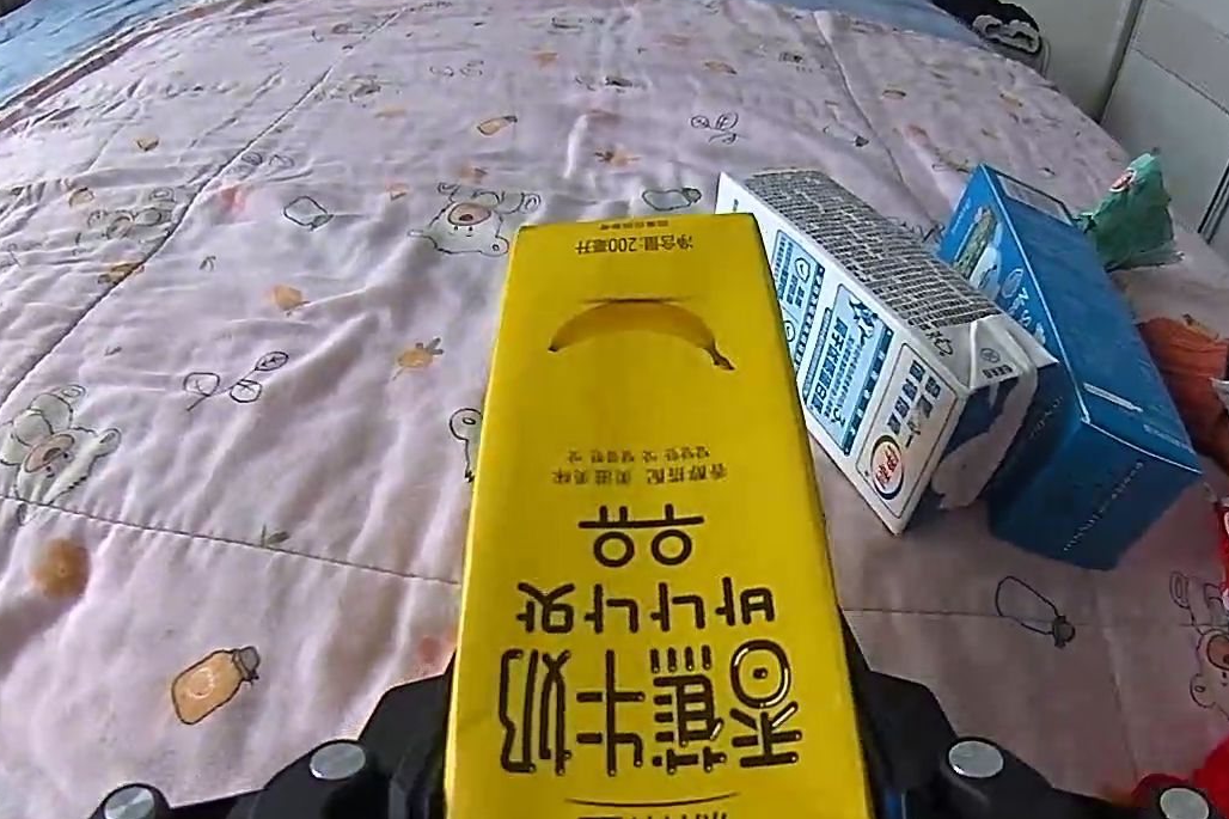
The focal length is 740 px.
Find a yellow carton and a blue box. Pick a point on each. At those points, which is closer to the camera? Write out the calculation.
Yellow carton: pixel (655, 759), depth ≈ 7.7 cm
Blue box: pixel (1101, 457), depth ≈ 16.1 cm
Comparison: 7.7 < 16.1
Closer to the camera: yellow carton
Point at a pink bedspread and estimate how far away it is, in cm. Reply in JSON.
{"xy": [91, 478], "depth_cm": 16.9}
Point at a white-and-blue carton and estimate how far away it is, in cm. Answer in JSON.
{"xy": [915, 377], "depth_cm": 16.3}
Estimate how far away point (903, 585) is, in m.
0.175
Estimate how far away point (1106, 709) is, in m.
0.153
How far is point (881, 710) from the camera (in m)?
0.087
